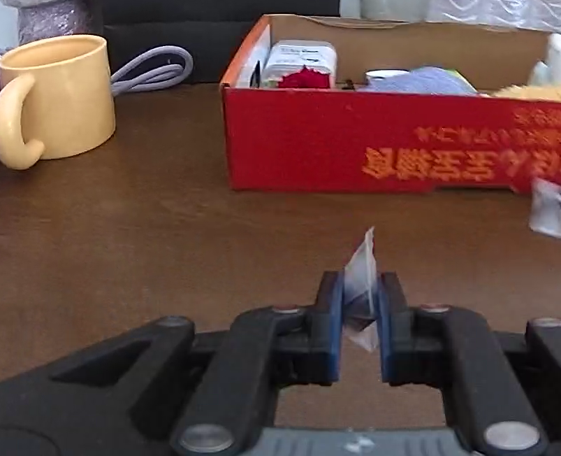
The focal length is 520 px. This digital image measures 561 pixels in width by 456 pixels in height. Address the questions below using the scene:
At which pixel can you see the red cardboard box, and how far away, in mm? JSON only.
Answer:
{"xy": [434, 144], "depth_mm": 312}

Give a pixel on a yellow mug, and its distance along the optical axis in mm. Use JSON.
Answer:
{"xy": [56, 98], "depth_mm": 363}

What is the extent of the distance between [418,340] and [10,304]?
23.1 cm

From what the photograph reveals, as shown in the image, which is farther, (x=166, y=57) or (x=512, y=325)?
(x=166, y=57)

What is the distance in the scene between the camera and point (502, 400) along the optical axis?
0.220ft

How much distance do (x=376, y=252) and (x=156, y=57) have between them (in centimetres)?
33.0

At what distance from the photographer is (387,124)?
0.306 meters

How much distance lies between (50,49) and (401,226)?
0.340m

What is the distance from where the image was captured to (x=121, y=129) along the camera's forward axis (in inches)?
17.04

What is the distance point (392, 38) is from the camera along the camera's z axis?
1.611ft

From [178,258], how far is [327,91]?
129 mm

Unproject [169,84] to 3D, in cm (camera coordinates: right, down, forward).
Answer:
(-11.7, -14.3, 51.5)

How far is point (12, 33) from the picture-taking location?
0.633 m

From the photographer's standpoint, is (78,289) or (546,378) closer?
(546,378)

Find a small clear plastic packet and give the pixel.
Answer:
[362,284]

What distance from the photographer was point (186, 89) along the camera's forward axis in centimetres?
51.9

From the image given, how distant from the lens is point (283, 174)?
0.334 metres

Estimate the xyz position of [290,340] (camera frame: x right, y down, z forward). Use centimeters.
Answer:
(0.2, 2.2, 10.0)

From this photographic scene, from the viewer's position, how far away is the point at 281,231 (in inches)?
12.05

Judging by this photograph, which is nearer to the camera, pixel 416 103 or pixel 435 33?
pixel 416 103
